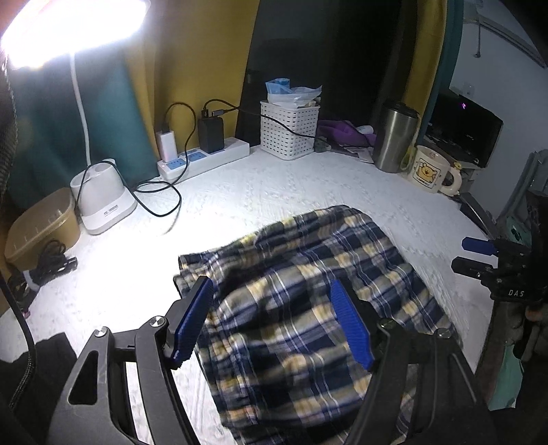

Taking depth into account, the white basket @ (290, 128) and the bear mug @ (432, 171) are thirty-two centimetres apart.
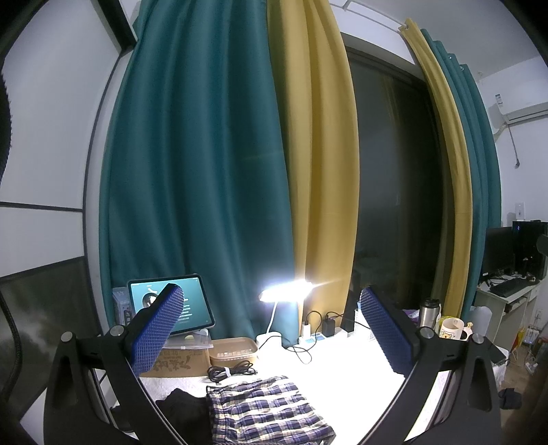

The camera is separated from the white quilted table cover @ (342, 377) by forty-eight centimetres.
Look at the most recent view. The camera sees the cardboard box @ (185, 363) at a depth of forty-seven centimetres.
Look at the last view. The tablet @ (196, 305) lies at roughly fifty-seven centimetres from the camera.
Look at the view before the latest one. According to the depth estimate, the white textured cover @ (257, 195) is thirty-three centimetres from the camera.
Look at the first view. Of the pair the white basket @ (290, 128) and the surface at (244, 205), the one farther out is the white basket @ (290, 128).
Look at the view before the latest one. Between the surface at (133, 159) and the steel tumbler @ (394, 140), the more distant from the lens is the steel tumbler @ (394, 140).
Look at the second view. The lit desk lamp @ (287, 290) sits fifty-four centimetres from the camera.
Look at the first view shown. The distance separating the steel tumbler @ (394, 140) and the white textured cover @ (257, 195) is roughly thirty-two centimetres.
